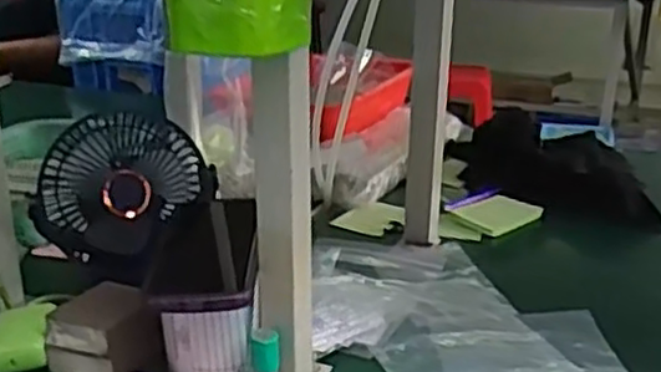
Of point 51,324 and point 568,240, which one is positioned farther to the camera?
point 568,240

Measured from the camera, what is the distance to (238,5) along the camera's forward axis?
0.497m

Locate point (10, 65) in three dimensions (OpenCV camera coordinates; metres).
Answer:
(-0.613, -0.230, 1.654)

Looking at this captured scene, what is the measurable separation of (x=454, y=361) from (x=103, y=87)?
46.67 inches

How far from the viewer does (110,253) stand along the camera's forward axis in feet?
2.604

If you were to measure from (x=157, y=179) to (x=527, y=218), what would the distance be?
0.456m

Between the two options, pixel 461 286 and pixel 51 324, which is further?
pixel 461 286

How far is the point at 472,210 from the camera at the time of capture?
3.365ft

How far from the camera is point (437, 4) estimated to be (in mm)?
845

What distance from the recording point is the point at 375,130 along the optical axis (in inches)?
48.43

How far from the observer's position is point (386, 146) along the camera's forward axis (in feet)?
3.917

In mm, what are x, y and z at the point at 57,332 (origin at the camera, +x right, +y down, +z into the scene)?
(-221, 119, 687)

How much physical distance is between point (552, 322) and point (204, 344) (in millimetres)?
321

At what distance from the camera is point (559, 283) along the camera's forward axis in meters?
1.079

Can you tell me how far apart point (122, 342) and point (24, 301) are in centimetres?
16.6

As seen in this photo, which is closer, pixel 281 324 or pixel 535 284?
pixel 281 324

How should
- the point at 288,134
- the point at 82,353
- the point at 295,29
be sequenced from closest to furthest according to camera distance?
the point at 295,29 < the point at 288,134 < the point at 82,353

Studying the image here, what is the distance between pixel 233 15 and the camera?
0.499 metres

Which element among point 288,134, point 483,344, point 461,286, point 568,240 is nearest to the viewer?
point 288,134

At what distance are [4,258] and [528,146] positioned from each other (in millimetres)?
661

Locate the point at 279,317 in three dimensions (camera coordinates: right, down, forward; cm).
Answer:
(-3.8, 9.9, 64.1)

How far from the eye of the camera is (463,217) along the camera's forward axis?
1.014 metres

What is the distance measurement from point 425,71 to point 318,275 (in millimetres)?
229
